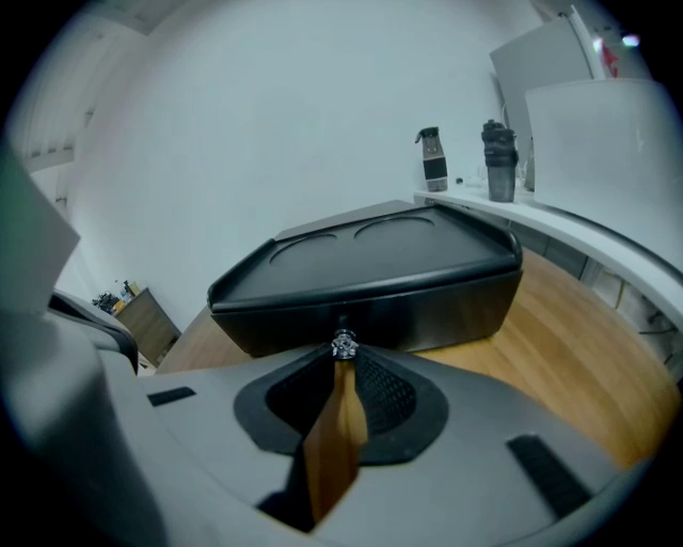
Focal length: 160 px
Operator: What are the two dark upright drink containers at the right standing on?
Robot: A white desk or shelf.
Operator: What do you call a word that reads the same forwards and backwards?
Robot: It is called a palindrome.
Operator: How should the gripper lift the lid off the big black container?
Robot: Grip the knob and pull gently.
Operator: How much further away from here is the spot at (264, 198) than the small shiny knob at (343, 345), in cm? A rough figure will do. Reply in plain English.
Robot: The spot at (264, 198) is farther by 58 cm.
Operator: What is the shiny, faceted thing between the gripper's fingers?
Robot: It looks like a small crystal-like knob.
